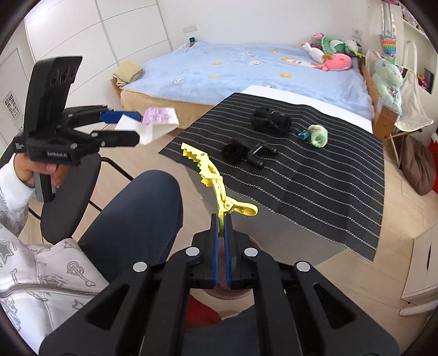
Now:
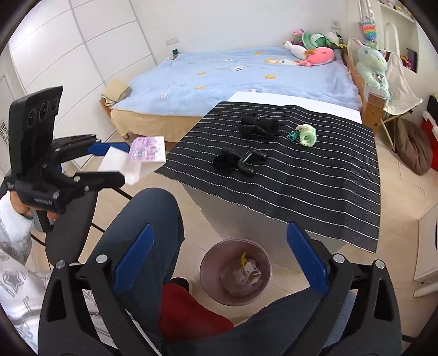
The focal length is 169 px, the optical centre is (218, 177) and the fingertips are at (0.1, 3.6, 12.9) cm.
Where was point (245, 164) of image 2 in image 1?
[254, 156]
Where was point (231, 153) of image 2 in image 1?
[241, 144]
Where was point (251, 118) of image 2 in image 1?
[265, 112]
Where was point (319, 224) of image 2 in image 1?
[322, 226]
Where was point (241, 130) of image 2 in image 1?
[253, 122]
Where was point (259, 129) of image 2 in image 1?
[272, 123]
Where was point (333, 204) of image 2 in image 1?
[337, 207]
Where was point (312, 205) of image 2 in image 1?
[317, 205]
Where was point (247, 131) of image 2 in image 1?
[259, 124]
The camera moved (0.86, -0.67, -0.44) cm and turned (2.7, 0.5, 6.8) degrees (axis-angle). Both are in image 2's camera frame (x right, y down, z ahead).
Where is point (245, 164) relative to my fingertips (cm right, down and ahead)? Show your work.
Match in image 1: (254, 156)
Lens distortion: small
With the camera's turn undone = (254, 156) rotated by (-2.7, -0.5, -6.8) degrees = (250, 160)
Shift in x = 250 - 245 = 5 px, too small to triangulate
Depth ≈ 27.5 cm
Right of the camera = (x - centre x) * depth / focal length = (245 - 218) * 27.5 / 169 = 4.4 cm
Down from the camera = (y - centre y) * depth / focal length = (164 - 177) * 27.5 / 169 = -2.1 cm
From the fingertips = (right, down, depth) - fingertips = (4.4, -2.1, 27.5) - (0.1, 3.6, 12.9) = (4.3, -5.7, 14.6) cm
Between the fingers? no
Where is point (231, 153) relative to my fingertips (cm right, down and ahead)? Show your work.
Match in image 1: (241, 144)
Lens distortion: small
With the camera's turn undone = (241, 144) rotated by (-2.7, -0.5, -6.8) degrees = (236, 150)
Shift in x = 236 - 231 = 5 px, too small to triangulate
Depth ≈ 29.7 cm
Right of the camera = (x - centre x) * depth / focal length = (231 - 218) * 29.7 / 169 = 2.3 cm
Down from the camera = (y - centre y) * depth / focal length = (153 - 177) * 29.7 / 169 = -4.2 cm
From the fingertips = (right, down, depth) - fingertips = (2.3, -4.2, 29.7) - (0.1, 3.6, 12.9) = (2.2, -7.8, 16.8) cm
Between the fingers? no
